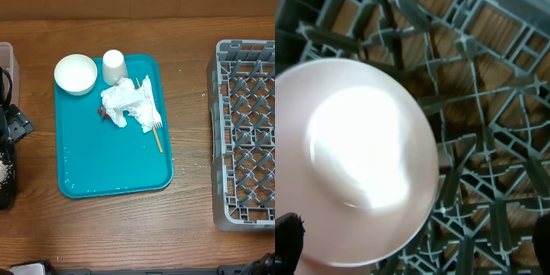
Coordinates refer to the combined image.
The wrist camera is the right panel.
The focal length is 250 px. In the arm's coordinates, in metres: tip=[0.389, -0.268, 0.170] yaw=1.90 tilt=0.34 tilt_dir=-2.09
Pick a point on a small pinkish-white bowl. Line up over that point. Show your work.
Small pinkish-white bowl: pixel (340, 156)
Spot straight below the gripper: (454, 143)
Gap right in the image ≈ -0.080 m
Gap up in the image ≈ 0.002 m
Image right, in the arm's axes = (cos(yaw), sin(yaw)) = (cos(1.90), sin(1.90)) = (-0.323, 0.946)
Image up, in the arm's axes = (-sin(yaw), cos(yaw)) = (-0.946, -0.323)
Move = gap right × image right + gap up × image up = -0.080 × (-0.323, 0.946) + 0.002 × (-0.946, -0.323) = (0.024, -0.076) m
Target = tip + move = (0.389, -0.268) + (0.024, -0.076) = (0.413, -0.344) m
Length of the move = √(0.024² + (-0.076)²) = 0.080 m
Lined up before moving (within 0.02 m)? 0.080 ≥ 0.02, so no
